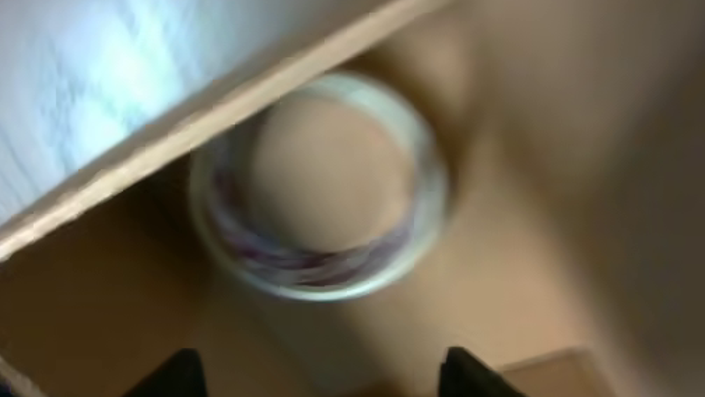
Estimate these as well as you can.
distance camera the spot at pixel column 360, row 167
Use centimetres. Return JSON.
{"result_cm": 18.4}
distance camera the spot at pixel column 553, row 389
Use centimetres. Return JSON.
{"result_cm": 21.3}
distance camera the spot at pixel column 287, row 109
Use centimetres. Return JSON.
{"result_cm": 17.5}
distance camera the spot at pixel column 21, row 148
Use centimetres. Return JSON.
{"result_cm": 18.7}
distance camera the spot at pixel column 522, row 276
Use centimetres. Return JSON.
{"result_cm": 20.5}
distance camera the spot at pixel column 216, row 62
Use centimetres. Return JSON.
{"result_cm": 16.8}
